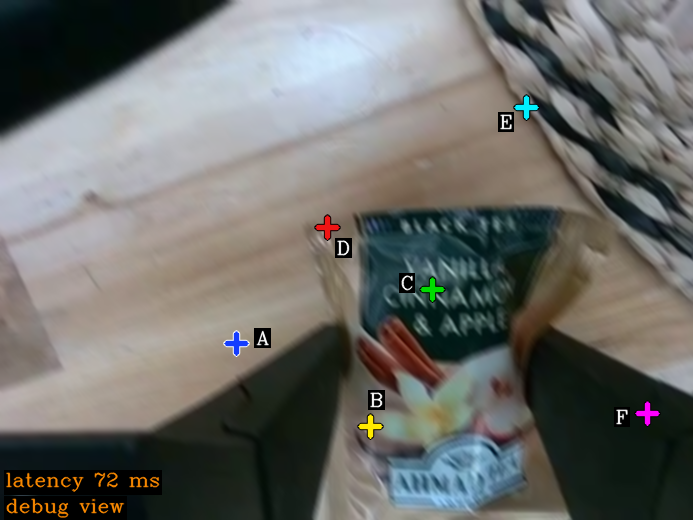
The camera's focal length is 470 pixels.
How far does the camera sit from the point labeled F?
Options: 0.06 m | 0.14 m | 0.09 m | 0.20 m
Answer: 0.06 m
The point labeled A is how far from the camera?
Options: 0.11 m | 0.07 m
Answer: 0.11 m
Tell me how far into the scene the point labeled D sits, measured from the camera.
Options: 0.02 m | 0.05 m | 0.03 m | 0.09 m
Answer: 0.09 m
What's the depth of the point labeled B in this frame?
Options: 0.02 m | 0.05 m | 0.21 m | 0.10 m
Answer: 0.10 m
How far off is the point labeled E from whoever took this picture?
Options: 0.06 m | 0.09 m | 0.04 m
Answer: 0.09 m
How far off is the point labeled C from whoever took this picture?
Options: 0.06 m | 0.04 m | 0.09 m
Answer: 0.09 m
